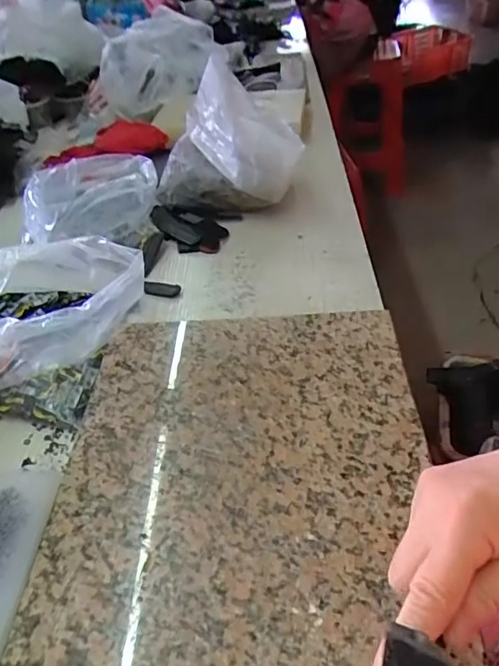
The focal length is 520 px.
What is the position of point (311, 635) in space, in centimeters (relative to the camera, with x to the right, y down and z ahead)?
(3.8, 18.7, 32.2)

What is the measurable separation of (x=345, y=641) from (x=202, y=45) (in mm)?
1045

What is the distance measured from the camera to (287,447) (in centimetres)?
43.3

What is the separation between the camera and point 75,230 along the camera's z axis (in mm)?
727

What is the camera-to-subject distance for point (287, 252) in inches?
28.68

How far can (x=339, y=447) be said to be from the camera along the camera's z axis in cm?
42.8

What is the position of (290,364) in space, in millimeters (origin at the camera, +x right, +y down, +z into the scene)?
(40, 30, 509)

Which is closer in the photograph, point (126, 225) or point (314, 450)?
point (314, 450)

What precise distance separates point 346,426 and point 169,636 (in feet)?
0.681

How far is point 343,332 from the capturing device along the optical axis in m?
0.535

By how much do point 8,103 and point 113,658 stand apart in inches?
41.17

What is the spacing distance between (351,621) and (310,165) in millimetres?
718

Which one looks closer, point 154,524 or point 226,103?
point 154,524

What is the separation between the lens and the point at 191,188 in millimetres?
785

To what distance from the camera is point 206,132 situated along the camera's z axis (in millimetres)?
752

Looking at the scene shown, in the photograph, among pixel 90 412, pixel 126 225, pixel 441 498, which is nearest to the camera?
pixel 441 498

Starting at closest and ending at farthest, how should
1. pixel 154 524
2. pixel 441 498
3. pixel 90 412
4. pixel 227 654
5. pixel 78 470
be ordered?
pixel 441 498
pixel 227 654
pixel 154 524
pixel 78 470
pixel 90 412

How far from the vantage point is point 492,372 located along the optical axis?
1338 millimetres

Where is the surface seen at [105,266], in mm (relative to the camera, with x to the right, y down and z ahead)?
(-170, -78, 615)

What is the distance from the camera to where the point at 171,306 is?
2.159ft

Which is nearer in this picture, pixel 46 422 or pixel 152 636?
pixel 152 636

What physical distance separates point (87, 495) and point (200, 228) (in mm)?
456

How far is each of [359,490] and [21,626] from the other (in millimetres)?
249
